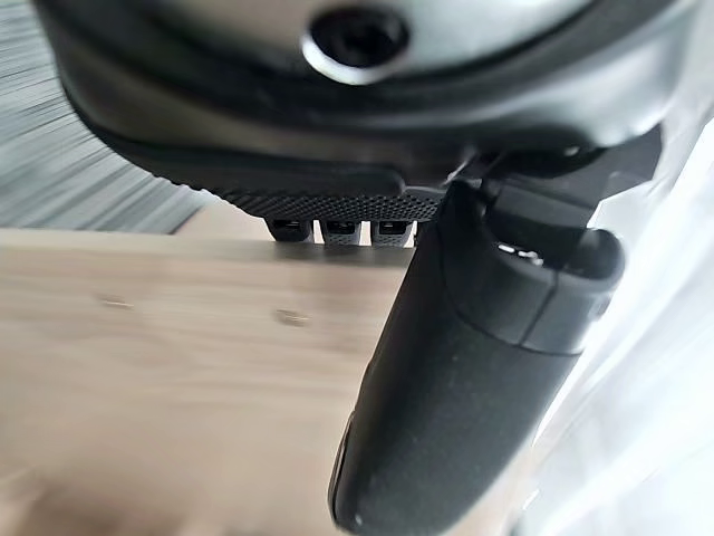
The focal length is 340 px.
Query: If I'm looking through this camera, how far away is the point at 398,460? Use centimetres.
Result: ~7.4 cm.
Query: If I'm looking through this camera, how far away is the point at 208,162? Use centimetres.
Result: ~6.0 cm.
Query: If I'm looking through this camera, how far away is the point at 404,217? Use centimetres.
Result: ~9.9 cm.
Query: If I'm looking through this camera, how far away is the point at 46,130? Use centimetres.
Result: ~65.1 cm.
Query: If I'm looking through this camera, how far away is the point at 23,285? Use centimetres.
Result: ~13.7 cm.
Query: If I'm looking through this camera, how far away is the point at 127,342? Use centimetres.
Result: ~15.6 cm.
